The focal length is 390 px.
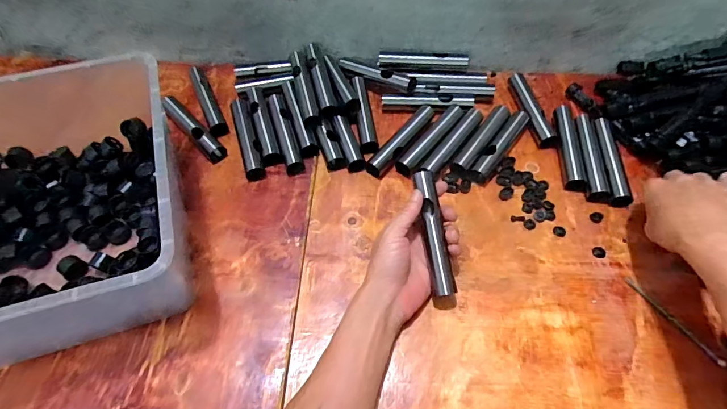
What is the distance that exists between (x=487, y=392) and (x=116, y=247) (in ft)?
1.46

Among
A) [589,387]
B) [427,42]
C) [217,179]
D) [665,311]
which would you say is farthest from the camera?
[427,42]

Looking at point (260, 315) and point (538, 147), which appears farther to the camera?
point (538, 147)

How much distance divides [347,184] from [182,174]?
0.23 meters

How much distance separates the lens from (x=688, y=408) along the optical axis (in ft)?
1.28

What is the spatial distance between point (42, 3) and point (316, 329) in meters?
0.62

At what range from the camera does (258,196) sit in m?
0.53

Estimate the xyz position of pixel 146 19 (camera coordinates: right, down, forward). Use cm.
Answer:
(-33.9, -28.8, 61.5)

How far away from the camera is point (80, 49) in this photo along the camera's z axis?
0.63 m

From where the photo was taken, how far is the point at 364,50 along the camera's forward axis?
63.3cm

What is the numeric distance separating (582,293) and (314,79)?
1.489ft

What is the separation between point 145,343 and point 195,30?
0.48m

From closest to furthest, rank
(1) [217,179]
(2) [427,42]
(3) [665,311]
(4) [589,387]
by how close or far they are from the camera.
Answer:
1. (4) [589,387]
2. (3) [665,311]
3. (1) [217,179]
4. (2) [427,42]

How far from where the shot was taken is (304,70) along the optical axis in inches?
23.37

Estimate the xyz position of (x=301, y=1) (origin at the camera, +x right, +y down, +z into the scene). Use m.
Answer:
(-0.090, -0.296, 0.577)

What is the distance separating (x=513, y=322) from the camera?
435 millimetres

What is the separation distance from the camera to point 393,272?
1.338 ft

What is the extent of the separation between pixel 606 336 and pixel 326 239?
13.08 inches

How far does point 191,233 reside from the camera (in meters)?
0.50

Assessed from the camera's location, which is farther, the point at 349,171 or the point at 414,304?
the point at 349,171

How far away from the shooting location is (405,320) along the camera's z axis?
413 millimetres

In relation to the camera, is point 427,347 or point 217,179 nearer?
point 427,347

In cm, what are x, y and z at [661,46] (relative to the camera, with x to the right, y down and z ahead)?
(46.2, -24.4, 61.0)
